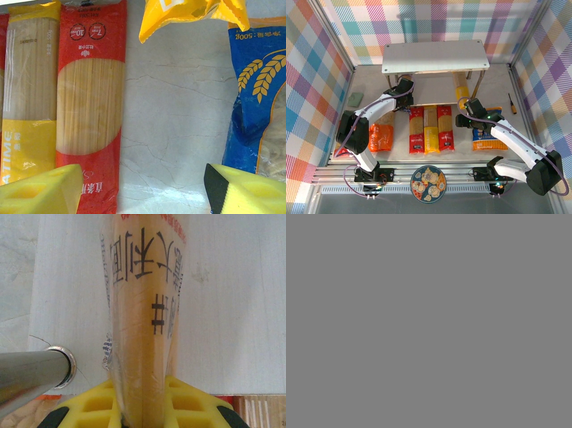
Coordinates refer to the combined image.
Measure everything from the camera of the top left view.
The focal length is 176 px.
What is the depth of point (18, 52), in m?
0.224
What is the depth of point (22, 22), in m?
0.224
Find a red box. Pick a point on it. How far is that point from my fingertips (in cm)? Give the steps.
Where the fingertips would meet: pixel (143, 173), depth ≈ 9.3 cm
Red box: pixel (89, 111), depth ≈ 20.1 cm
Forward = object depth - fingertip depth = 20.1 - 9.3 = 10.8 cm
Right of the fingertips ≈ -6.0 cm
Down from the fingertips ≈ -3.0 cm
Total distance = √(forward² + right² + down²) = √(10.8² + (-6.0)² + (-3.0)²) = 12.7 cm
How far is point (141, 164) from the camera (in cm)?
21.7
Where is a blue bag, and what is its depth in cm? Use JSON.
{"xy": [259, 98], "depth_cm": 15.2}
